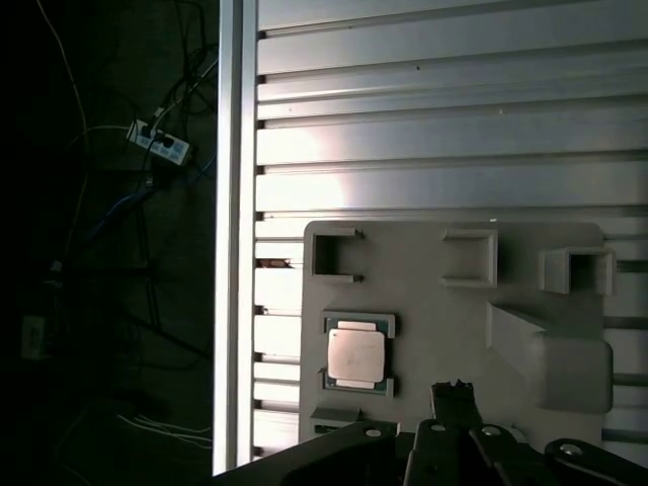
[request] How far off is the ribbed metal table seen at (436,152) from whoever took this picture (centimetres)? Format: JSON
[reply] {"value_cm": 30.2}
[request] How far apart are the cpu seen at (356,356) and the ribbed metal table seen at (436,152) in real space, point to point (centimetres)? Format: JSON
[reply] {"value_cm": 16.4}
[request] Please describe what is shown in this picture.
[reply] The picture shows a gray fixture holding a square computer chip on a ribbed metal table, with a dark gripper at the bottom edge and cables on the dark floor to the left.
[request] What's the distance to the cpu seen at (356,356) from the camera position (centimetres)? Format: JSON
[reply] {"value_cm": 29.5}
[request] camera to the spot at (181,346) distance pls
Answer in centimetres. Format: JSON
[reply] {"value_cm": 117.2}
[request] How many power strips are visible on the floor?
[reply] One power strip
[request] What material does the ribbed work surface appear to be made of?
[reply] The ribbed work surface appears to be made of metal, possibly aluminum.
